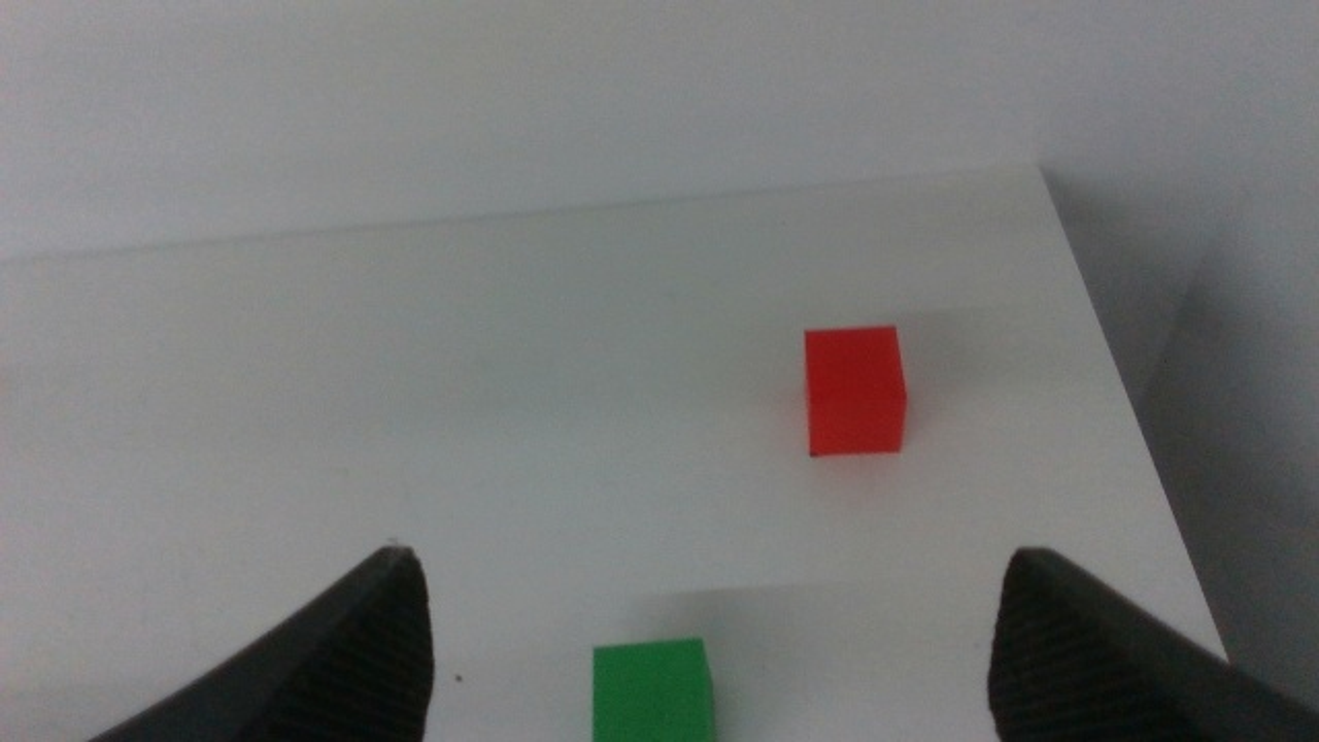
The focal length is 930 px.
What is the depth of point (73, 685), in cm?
47.8
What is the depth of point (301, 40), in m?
0.558
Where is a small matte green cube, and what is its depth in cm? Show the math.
Location: (652, 677)
Edge pixels: (594, 690), (712, 690)
Size in the image = 712 - 594 = 118 px
Physical size ≈ 5.0 cm
Distance from the camera = focal length * physical size / size in the image = 930 * 5.0 / 118 = 39.4 cm
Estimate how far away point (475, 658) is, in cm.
46.7
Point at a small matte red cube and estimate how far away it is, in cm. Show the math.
Location: (854, 359)
Edge pixels: (853, 327), (859, 451)
Size in the image = sqrt((859 - 853)^2 + (451 - 327)^2) = 124 px
Physical size ≈ 6.7 cm
Distance from the camera = focal length * physical size / size in the image = 930 * 6.7 / 124 = 50.2 cm
